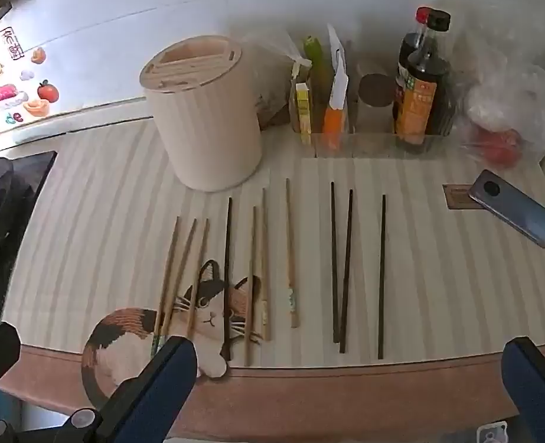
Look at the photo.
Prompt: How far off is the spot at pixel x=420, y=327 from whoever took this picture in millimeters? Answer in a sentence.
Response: The spot at pixel x=420, y=327 is at a depth of 466mm.

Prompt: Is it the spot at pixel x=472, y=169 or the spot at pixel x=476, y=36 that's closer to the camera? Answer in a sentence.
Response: Between the spot at pixel x=472, y=169 and the spot at pixel x=476, y=36, the one more in the foreground is the spot at pixel x=476, y=36.

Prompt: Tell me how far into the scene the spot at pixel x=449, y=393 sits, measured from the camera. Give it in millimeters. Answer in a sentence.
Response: The range from the camera to the spot at pixel x=449, y=393 is 405mm.

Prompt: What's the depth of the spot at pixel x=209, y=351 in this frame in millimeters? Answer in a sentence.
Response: The camera sees the spot at pixel x=209, y=351 at a depth of 494mm.

